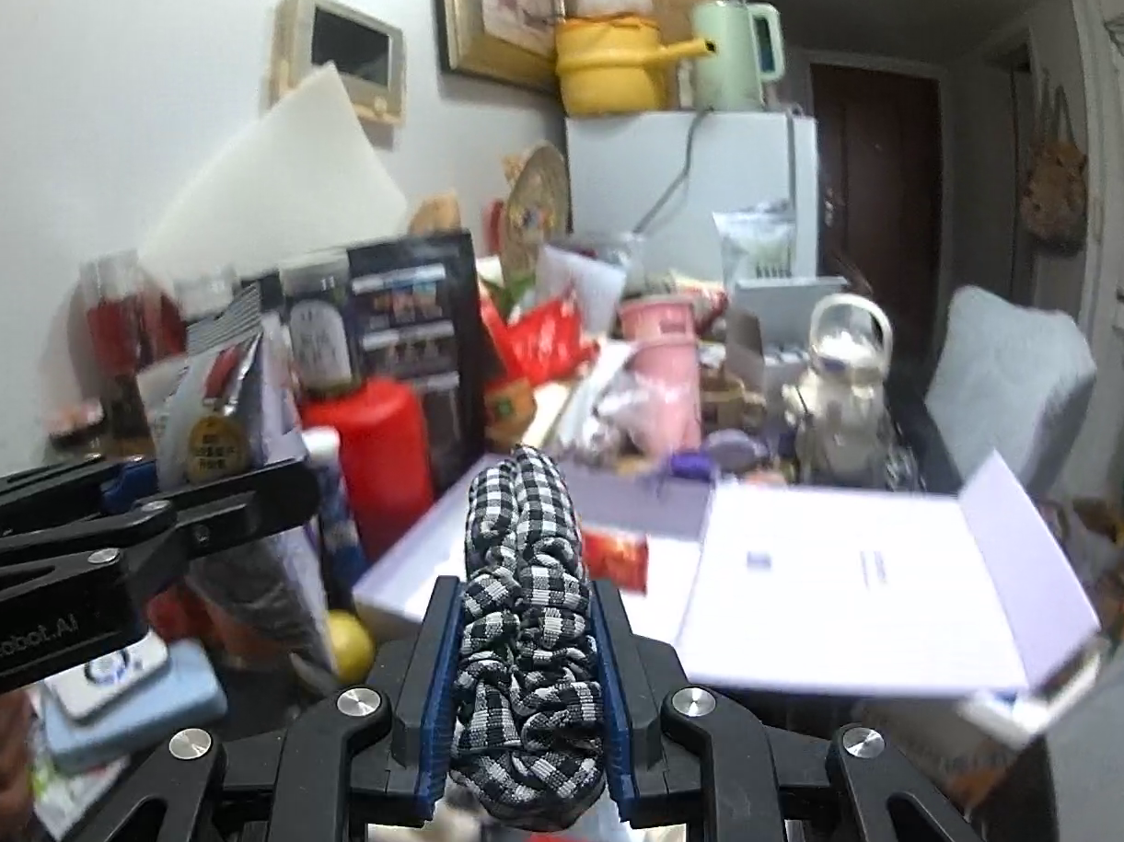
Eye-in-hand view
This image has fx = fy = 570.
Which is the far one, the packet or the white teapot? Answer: white teapot
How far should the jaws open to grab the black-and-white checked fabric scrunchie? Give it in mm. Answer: 24
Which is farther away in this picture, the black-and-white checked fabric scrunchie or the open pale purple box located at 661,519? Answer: open pale purple box
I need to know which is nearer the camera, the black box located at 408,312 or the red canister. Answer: red canister
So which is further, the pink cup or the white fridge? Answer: white fridge
